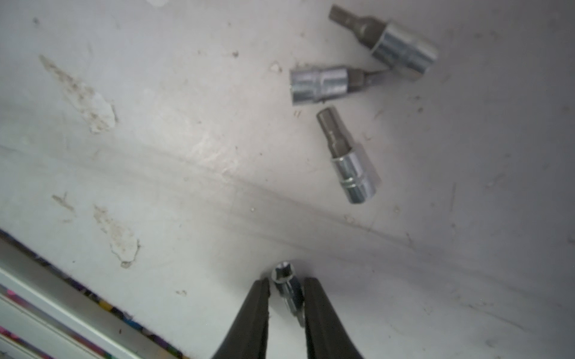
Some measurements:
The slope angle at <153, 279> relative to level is 0°.
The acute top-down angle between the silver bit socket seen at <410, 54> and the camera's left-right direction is 24°.
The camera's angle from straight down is 19°.
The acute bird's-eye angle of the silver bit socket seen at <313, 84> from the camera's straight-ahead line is 80°.
